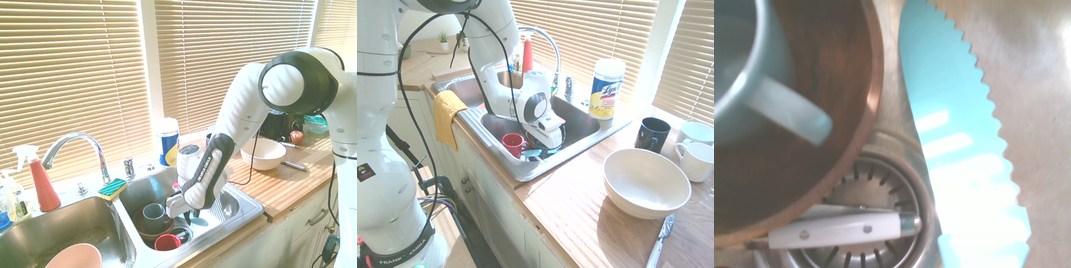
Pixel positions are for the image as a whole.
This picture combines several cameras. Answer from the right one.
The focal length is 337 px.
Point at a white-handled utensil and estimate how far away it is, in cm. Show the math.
Position in the image: (837, 229)
Opposite edges: (827, 205), (830, 246)
Size in the image = √((830 − 827)² + (246 − 205)²) = 41 px
Actual size ≈ 2.5 cm
Distance = focal length × actual size / size in the image = 337 × 2.5 / 41 = 20.5 cm
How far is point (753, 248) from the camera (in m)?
0.19
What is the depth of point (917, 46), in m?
0.22
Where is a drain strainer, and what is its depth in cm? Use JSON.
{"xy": [881, 195], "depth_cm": 22.5}
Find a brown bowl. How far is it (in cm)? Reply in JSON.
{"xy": [826, 100], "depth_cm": 19.9}
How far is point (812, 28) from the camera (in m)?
0.20
